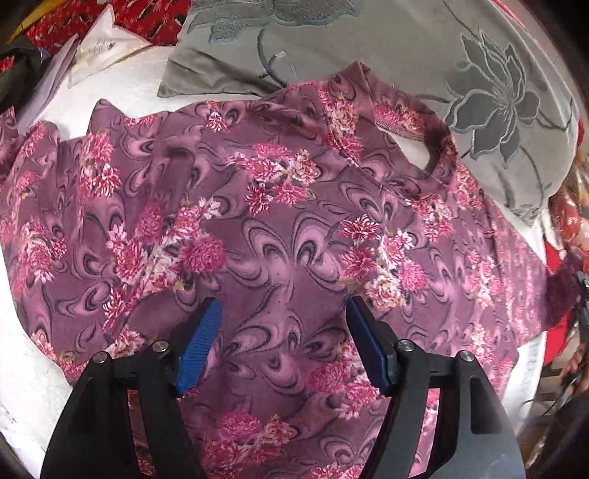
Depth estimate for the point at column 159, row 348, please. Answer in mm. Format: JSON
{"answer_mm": 67}
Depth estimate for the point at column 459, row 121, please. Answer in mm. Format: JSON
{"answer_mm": 157}
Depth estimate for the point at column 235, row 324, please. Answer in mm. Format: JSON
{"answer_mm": 104}
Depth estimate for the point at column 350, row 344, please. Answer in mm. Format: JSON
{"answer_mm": 110}
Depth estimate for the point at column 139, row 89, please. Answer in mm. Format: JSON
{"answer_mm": 163}
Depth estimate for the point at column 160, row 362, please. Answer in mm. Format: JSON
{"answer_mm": 61}
